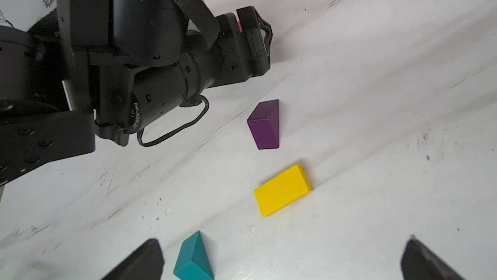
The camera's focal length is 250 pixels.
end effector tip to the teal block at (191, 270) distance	24.8 centimetres
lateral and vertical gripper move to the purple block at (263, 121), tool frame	left by 1.6 centimetres; down by 4.9 centimetres
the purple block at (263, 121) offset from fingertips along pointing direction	18.8 centimetres
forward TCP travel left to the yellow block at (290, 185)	14.3 centimetres
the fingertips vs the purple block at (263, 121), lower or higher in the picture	lower
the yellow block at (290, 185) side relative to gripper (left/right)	right
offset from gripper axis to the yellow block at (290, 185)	right by 1.3 centimetres; down by 9.9 centimetres
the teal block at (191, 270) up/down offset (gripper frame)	down by 19.4 centimetres
